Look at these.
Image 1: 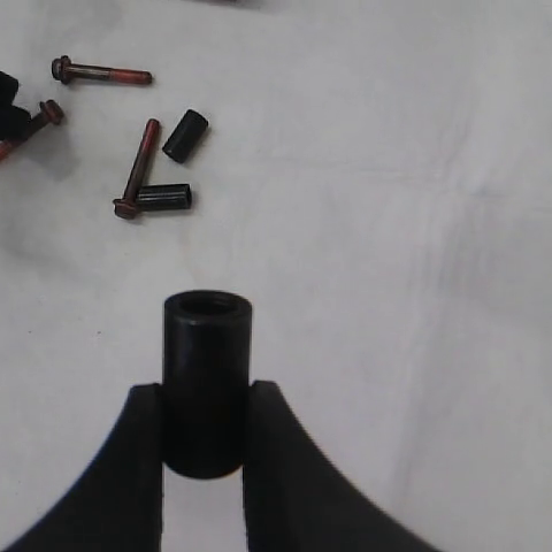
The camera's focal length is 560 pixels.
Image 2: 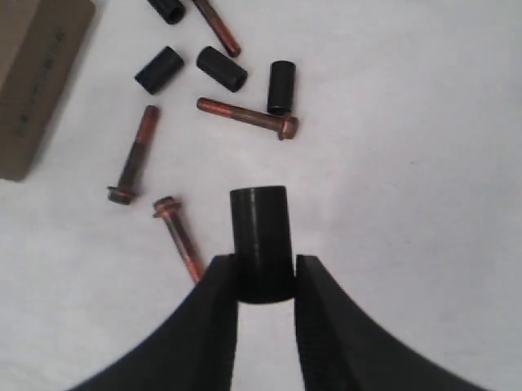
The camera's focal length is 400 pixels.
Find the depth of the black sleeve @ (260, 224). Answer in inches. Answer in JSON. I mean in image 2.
{"result_in": 4.6}
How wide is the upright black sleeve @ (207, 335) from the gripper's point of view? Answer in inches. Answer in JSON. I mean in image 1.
{"result_in": 0.7}
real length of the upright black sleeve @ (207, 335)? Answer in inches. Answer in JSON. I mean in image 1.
{"result_in": 1.5}
